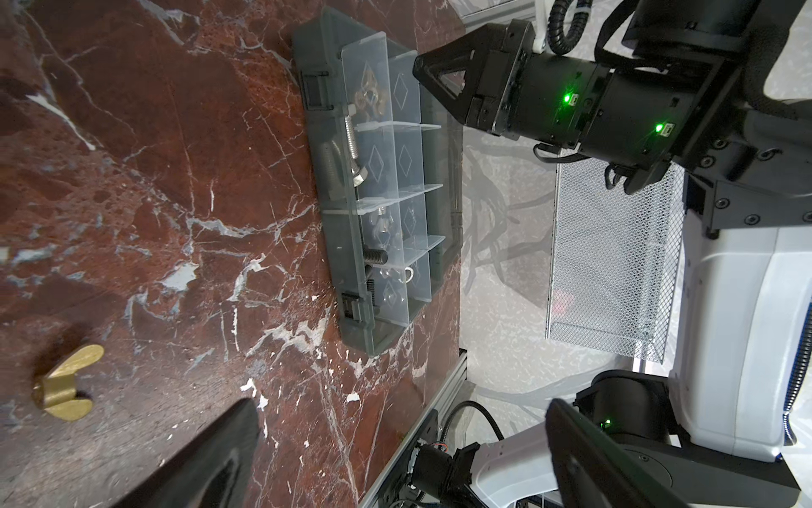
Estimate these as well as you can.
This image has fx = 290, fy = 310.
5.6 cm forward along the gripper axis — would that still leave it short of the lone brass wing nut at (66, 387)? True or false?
false
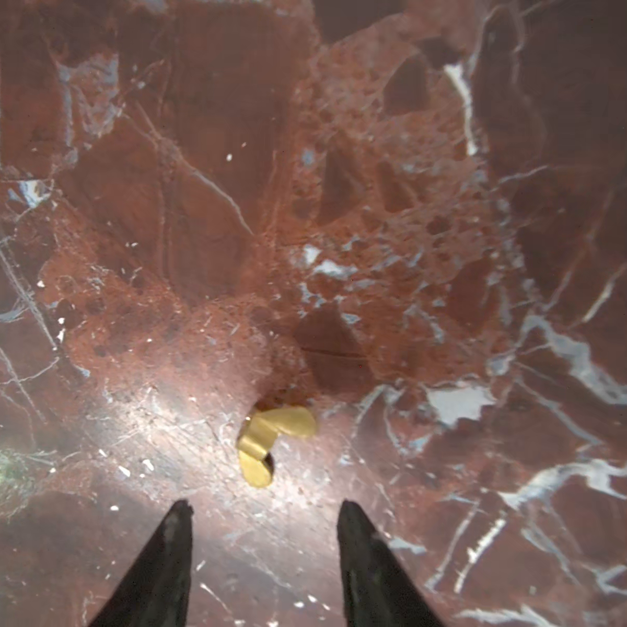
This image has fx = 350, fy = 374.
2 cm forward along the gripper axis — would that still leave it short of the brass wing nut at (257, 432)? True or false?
true
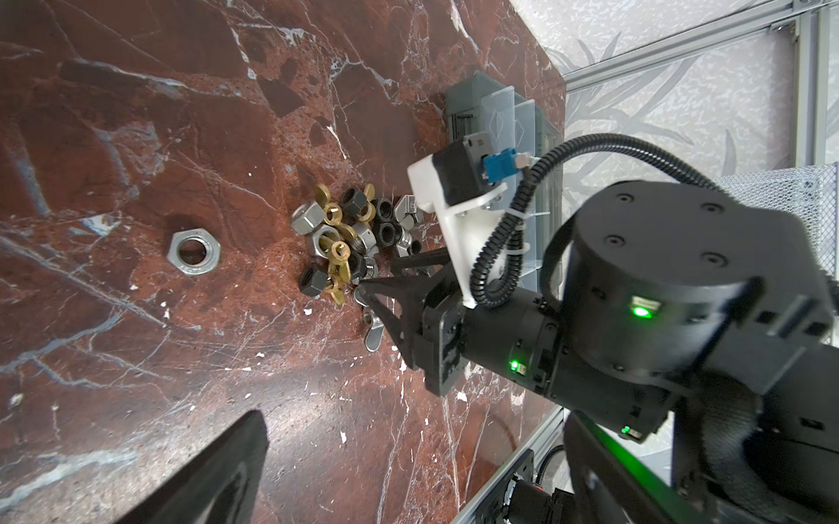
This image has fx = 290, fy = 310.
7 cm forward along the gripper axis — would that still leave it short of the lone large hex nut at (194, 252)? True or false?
true
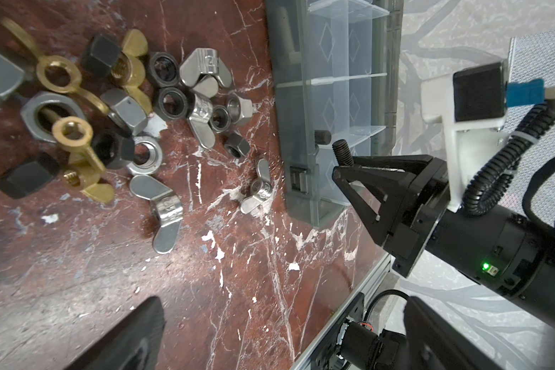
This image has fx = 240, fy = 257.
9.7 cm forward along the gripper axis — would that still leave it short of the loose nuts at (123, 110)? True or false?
false
